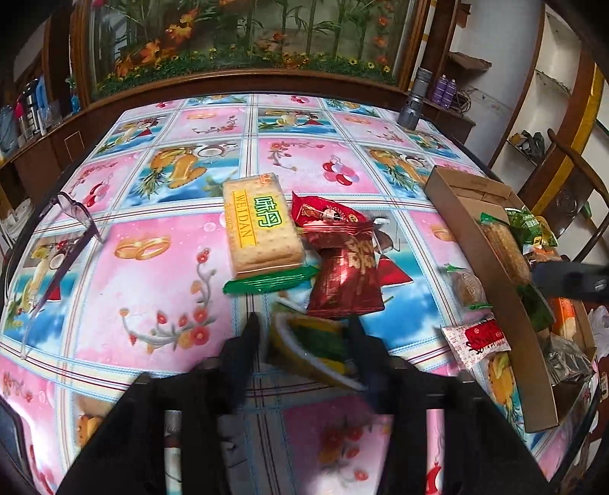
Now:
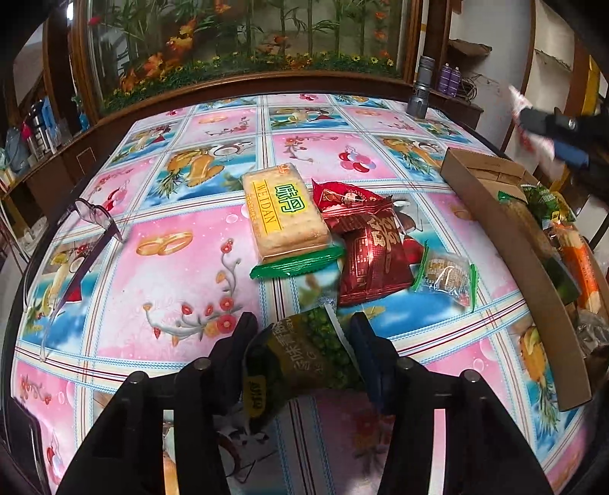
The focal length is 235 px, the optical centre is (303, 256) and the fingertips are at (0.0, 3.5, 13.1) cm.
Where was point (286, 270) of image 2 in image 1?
[258, 287]
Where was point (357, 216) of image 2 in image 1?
[336, 234]
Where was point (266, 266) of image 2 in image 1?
[239, 282]
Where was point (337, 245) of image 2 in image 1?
[311, 264]
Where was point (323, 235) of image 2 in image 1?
[298, 253]
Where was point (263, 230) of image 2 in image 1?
[239, 244]
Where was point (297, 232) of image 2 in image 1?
[272, 249]
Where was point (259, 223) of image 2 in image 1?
[235, 236]
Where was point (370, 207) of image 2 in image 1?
[350, 228]
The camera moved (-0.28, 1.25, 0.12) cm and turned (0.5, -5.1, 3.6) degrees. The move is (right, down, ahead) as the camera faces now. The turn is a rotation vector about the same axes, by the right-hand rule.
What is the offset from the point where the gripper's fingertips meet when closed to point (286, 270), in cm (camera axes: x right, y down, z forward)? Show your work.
Same point in image 1: (258, 287)
Lens distortion: small
With the camera's turn undone = (258, 287) rotated by (-0.5, 5.1, -3.6) degrees = (281, 291)
Disparity in y = 291 - 270 = 21 px
Pixels from centre = 291 - 256 = 35 px
Depth = (focal length * move down - pixels from centre * move ahead) / disparity = (235 * 1.25 - 35 * 0.12) / 21 = (293.75 - 4.2) / 21 = 289.55 / 21 = 13.8 cm
Right of the camera = (x - centre x) * depth / focal length = (286 - 303) * 13.8 / 235 = -1.0 cm
Down from the camera = (y - centre y) * depth / focal length = (270 - 256) * 13.8 / 235 = 0.8 cm
Offset = (right, down, depth) - fingertips = (-1.0, 0.8, 13.8) - (0.0, 3.5, 13.1) = (-1.0, -2.7, 0.7) cm
Between the fingers? no
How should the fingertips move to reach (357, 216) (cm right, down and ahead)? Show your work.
Same point in image 1: (336, 234)
Lens distortion: too large to triangulate
Depth: about 14.2 cm
Right of the camera: about 3.4 cm
Down from the camera: about -2.5 cm
Offset = (right, down, depth) - fingertips = (3.4, -2.5, 14.2) - (0.0, 3.5, 13.1) = (3.4, -6.0, 1.1) cm
Between the fingers? no
